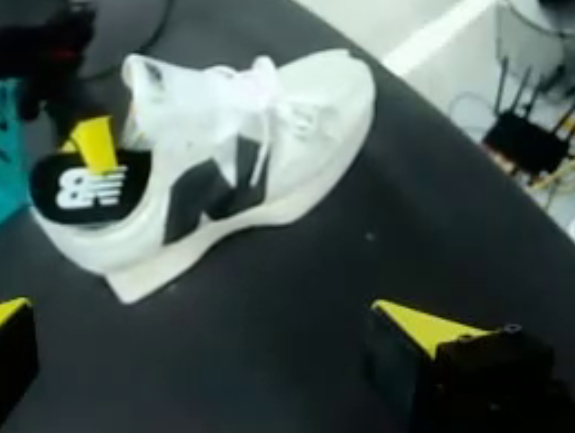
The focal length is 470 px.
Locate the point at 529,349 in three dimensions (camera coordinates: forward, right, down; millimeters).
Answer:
(80, 47, 27)

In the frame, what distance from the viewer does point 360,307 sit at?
0.330 meters

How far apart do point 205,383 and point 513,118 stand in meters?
1.010

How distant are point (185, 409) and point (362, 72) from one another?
0.297 m

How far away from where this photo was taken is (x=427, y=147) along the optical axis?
37.3 centimetres

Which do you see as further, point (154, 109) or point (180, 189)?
point (180, 189)

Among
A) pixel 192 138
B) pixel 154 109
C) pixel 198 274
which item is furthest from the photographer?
pixel 198 274

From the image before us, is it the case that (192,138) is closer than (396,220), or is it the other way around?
(192,138)

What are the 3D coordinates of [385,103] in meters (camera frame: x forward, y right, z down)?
(0.406, 0.089, -0.098)

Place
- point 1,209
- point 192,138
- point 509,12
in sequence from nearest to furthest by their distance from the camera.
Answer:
point 192,138
point 1,209
point 509,12

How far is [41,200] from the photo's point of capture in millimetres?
299

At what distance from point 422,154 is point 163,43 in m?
0.373

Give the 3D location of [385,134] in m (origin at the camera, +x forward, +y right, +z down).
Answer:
(0.392, 0.085, -0.067)

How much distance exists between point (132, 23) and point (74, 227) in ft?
1.374

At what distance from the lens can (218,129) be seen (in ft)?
1.060

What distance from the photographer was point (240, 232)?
38.9 centimetres

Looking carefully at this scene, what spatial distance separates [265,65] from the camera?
0.355 m

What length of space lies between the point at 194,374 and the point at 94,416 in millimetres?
97

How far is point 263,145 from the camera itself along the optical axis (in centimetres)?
34.1

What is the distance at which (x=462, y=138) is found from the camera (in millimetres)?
365

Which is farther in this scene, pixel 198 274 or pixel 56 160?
pixel 198 274

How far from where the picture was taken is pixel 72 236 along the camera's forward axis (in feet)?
1.060

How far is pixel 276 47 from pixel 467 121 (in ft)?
2.593
